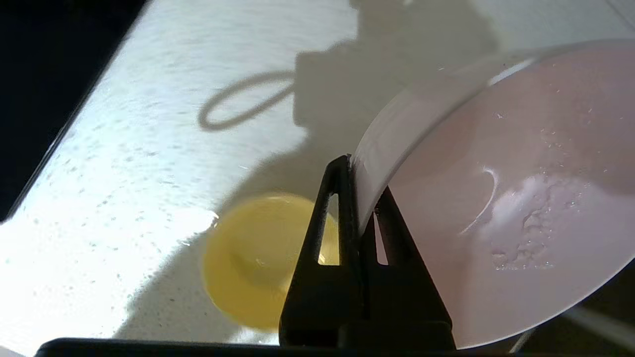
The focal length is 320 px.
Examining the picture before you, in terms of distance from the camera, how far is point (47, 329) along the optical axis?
299 millimetres

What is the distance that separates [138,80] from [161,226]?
13.7 cm

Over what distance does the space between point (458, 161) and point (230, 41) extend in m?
0.232

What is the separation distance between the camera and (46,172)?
0.928 feet

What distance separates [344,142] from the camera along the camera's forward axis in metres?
0.323

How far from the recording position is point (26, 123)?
274 mm

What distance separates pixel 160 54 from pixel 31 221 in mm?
190

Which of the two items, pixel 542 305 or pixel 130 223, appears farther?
pixel 130 223

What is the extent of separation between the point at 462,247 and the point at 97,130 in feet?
1.016

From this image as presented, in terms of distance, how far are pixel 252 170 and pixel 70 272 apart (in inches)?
7.65

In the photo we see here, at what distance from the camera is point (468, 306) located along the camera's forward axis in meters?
0.170

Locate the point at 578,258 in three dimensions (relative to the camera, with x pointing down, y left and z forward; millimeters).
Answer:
(39, -133, 164)

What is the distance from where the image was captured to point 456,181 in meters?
0.171

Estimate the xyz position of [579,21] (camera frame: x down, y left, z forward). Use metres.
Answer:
(-0.176, -0.285, 0.349)

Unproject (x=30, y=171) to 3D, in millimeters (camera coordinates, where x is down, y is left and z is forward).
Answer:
(-9, 253, 280)

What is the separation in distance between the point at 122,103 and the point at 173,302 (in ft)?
0.644

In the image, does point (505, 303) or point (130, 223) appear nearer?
point (505, 303)

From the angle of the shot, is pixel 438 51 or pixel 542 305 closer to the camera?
pixel 542 305

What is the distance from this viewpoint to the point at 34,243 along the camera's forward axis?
0.948 feet

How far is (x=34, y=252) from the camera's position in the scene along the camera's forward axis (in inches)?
11.41

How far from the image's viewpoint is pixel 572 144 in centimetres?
15.1
